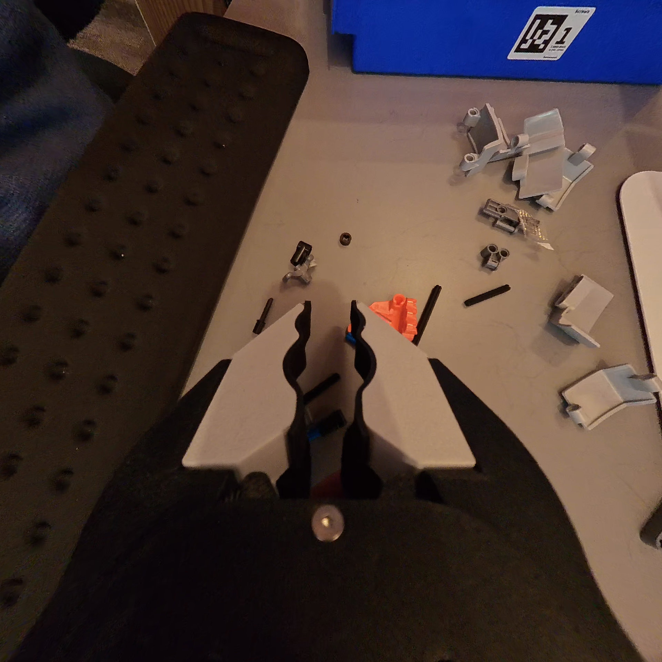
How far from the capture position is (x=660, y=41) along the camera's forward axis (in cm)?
19.7

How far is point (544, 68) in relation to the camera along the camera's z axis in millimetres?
215

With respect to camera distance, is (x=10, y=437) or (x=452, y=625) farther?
(x=10, y=437)

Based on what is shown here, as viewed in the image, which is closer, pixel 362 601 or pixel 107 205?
pixel 362 601

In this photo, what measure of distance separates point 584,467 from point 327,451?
0.480 feet

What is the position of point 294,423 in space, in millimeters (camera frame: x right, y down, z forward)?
(-9, 24, 72)

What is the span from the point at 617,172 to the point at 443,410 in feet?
0.874

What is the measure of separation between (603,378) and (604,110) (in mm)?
220

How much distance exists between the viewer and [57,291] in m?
0.144

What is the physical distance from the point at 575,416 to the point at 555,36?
0.257 m

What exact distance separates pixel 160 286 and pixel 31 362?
6.8 cm

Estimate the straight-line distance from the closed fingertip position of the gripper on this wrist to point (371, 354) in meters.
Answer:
0.061

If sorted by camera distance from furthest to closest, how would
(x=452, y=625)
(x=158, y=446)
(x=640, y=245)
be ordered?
(x=640, y=245), (x=158, y=446), (x=452, y=625)

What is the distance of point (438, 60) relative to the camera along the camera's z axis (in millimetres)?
208

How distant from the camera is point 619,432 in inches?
6.42

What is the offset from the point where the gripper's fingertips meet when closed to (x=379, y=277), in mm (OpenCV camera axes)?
(31, -20, 27)

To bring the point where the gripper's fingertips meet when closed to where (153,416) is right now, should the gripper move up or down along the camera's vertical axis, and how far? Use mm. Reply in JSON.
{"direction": "down", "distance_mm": 58}

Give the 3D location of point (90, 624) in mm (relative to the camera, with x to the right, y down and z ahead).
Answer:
(-33, 41, 38)

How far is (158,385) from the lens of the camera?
0.464 feet

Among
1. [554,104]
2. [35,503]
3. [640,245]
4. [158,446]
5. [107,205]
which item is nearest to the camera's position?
[158,446]

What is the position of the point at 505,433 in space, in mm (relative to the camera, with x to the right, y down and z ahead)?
(44, 26, 70)

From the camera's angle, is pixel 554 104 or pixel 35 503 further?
pixel 554 104

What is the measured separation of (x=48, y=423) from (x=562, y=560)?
190mm

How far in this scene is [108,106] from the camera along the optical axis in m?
0.191

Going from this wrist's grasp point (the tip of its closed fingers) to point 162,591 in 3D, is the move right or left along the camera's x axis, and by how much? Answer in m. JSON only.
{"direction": "left", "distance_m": 0.026}

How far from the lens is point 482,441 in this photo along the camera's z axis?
0.068 meters

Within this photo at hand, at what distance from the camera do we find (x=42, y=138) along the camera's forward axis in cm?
15.7
